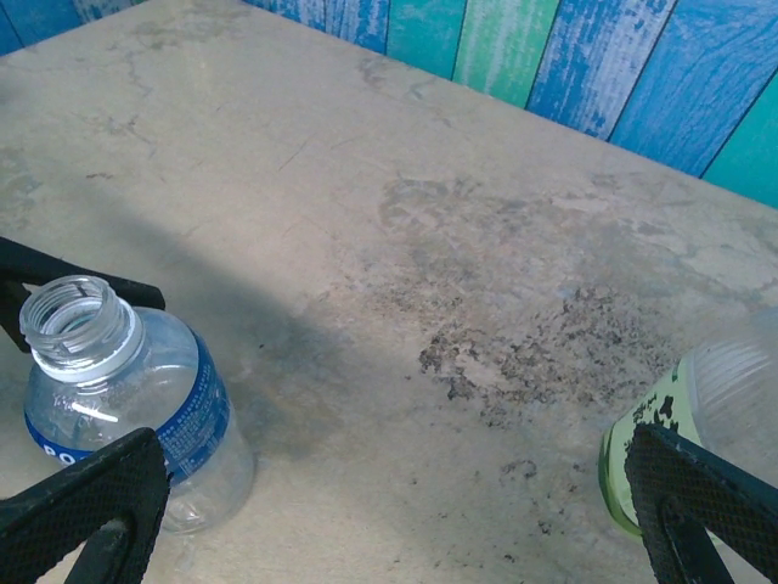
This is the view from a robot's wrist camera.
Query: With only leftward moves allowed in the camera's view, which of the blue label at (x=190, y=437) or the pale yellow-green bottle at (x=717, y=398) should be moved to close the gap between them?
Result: the pale yellow-green bottle
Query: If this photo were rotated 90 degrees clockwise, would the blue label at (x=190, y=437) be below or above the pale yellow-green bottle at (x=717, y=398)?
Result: above
